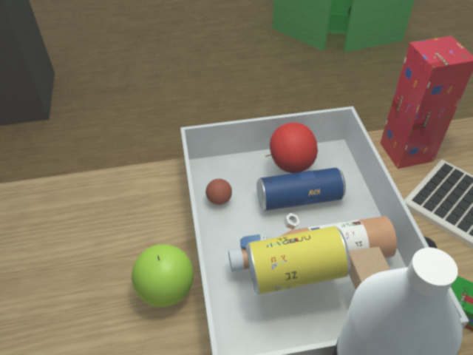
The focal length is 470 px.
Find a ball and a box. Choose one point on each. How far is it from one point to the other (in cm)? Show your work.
Ball: pixel (219, 191), depth: about 72.8 cm
Box: pixel (426, 100), depth: about 70.2 cm
Offset across the image: about 34.2 cm
Depth offset = 72.8 - 70.2 = 2.6 cm
Total distance = sqrt(offset across the image^2 + depth offset^2) = sqrt(34.2^2 + 2.6^2) = 34.3 cm
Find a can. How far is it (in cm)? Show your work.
Pixel: (301, 188)
Edges: (257, 195), (344, 182)
Apparent size = sqrt((344 - 257)^2 + (195 - 182)^2) = 88 px
True size: about 13.7 cm
Depth = focal length * true size / apparent size = 470 * 13.7 / 88 = 73.2 cm
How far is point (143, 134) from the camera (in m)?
1.903
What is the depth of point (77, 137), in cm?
189.2
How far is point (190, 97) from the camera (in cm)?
205.9
